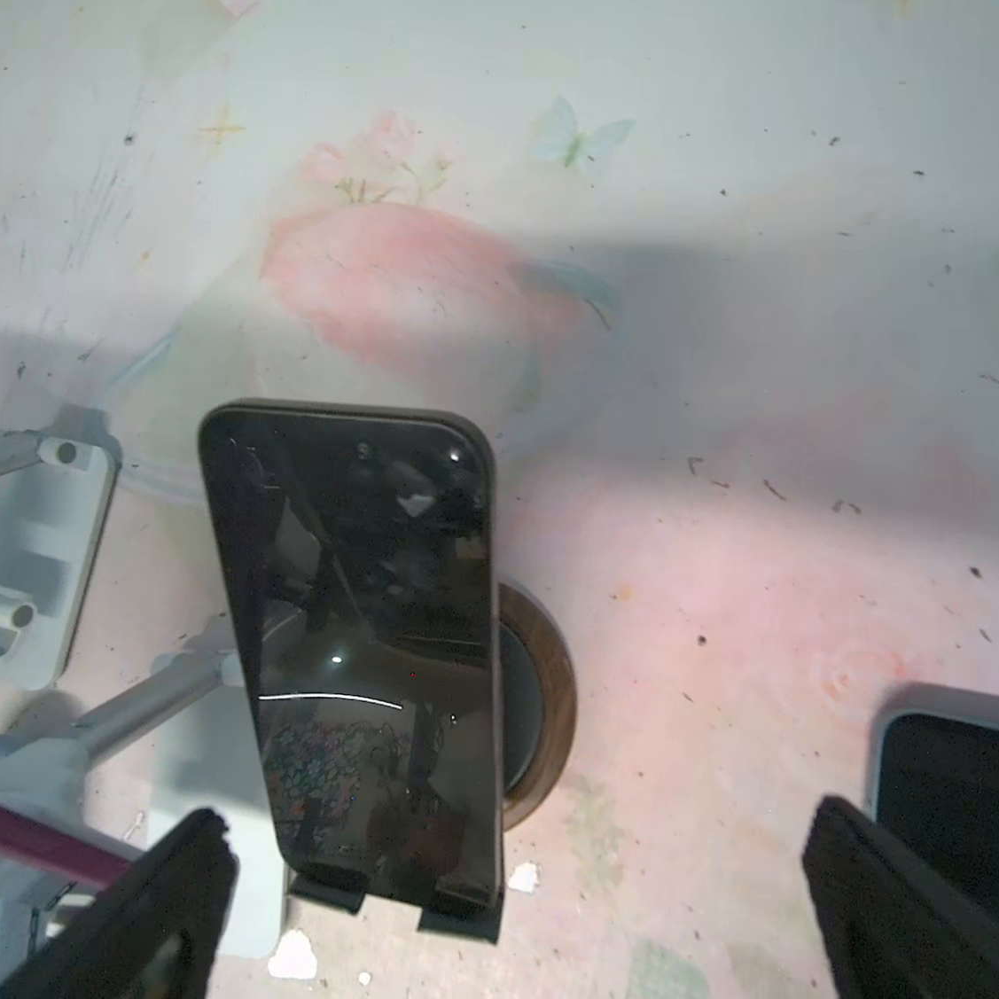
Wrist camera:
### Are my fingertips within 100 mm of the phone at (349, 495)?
Yes

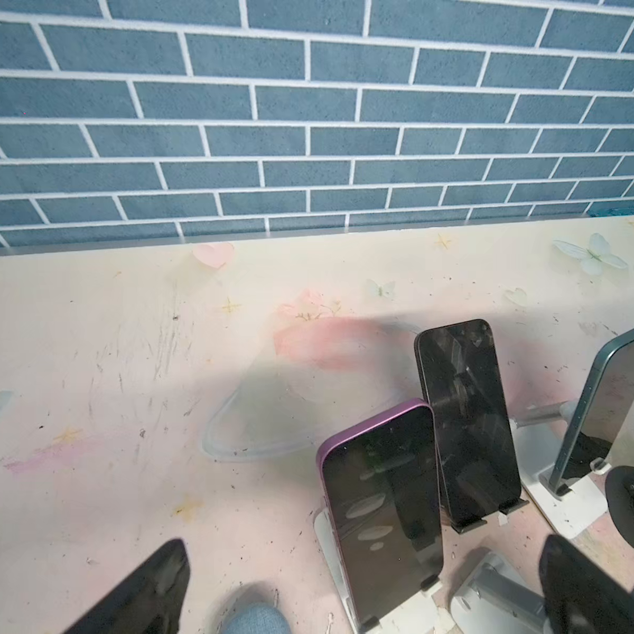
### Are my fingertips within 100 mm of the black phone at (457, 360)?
No

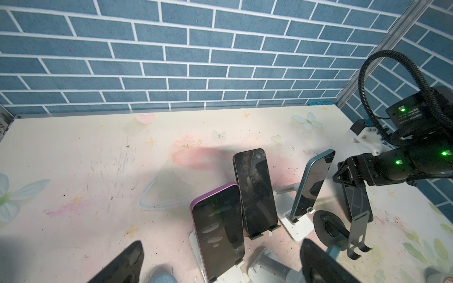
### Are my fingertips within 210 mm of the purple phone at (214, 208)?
Yes

